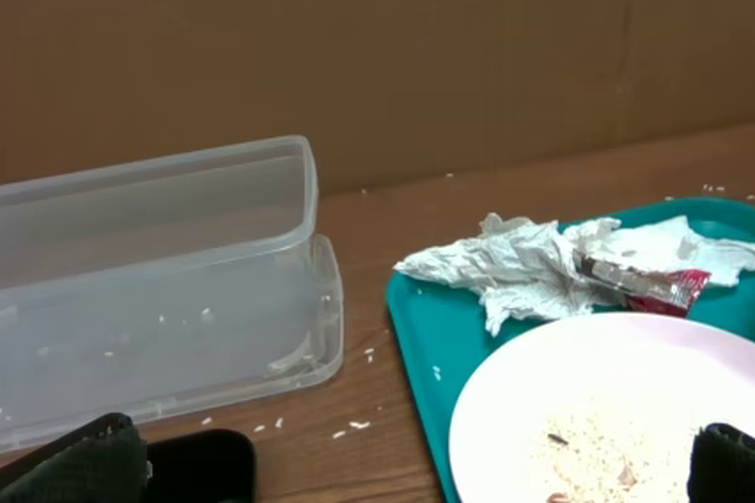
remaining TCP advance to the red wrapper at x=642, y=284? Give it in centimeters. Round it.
23 centimeters in the pointing direction.
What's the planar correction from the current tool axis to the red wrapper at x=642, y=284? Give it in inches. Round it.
Move the gripper 5 inches right and 4 inches down.
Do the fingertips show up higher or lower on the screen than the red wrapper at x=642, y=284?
The fingertips are lower in the photo.
